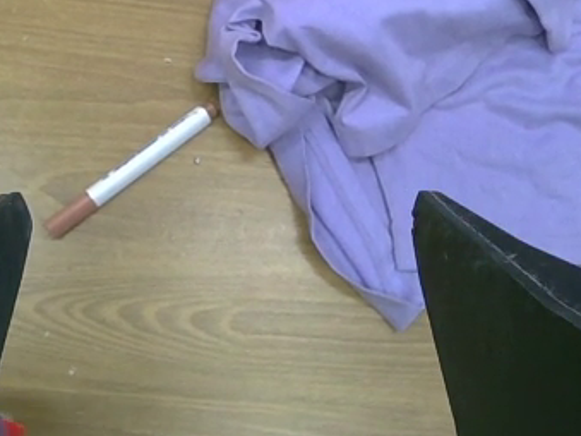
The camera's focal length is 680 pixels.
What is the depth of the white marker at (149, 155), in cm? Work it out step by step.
Real span ≈ 12.4 cm
Opposite edges: (48, 232), (215, 106)
Span in pixels = sqrt((215 - 48)^2 + (232 - 106)^2) = 209 px
Distance from the camera = focal length * real span / span in pixels = 680 * 12.4 / 209 = 40.3 cm
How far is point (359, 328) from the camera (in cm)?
40.2
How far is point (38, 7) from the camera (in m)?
0.433
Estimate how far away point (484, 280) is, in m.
0.106
